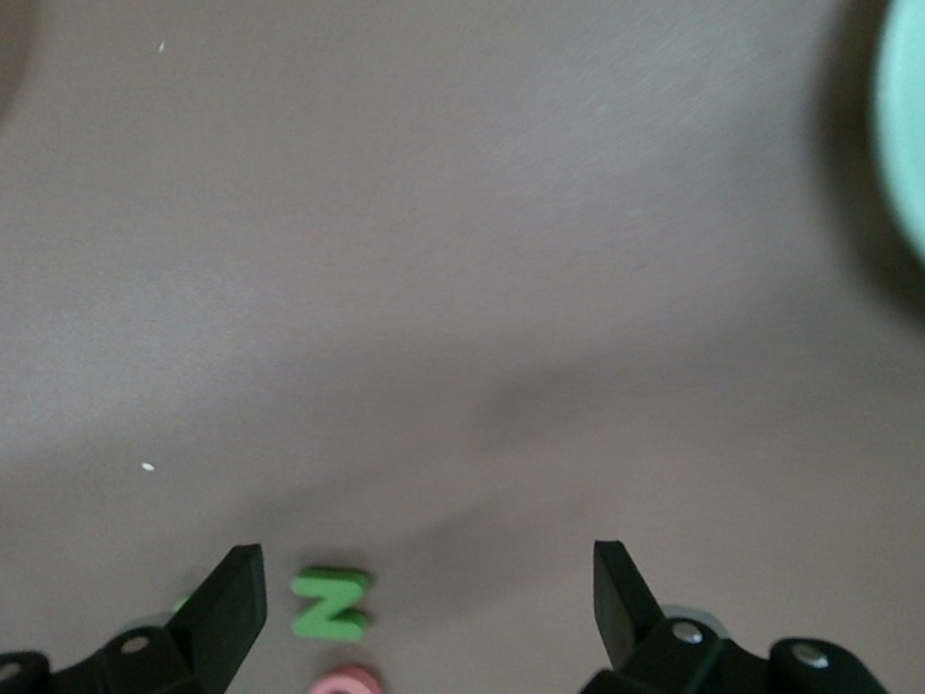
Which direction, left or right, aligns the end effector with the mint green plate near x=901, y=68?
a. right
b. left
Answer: a.
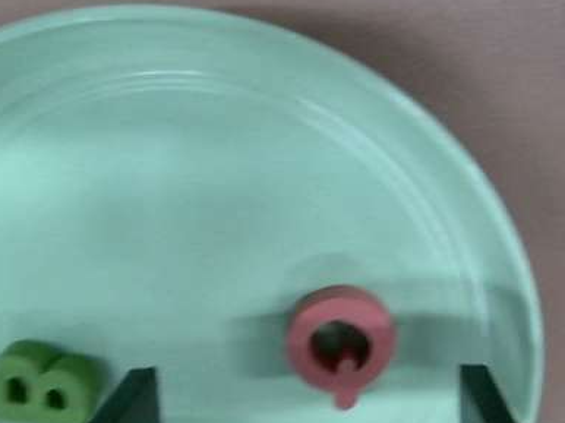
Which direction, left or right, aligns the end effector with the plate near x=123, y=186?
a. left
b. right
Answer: a.
